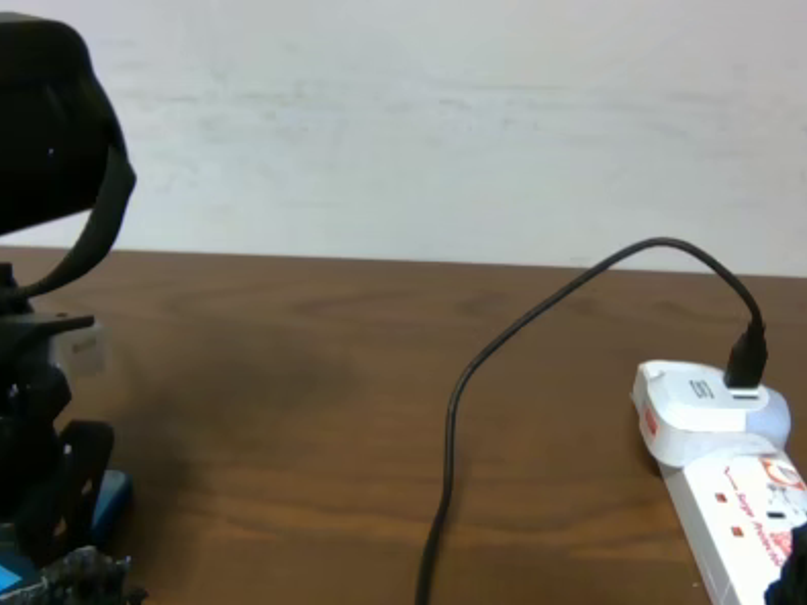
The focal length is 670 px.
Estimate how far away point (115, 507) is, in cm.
32.6
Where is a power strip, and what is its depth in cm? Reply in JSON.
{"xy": [714, 428], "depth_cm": 32.6}
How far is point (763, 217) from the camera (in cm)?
58.1
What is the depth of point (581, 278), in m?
0.578
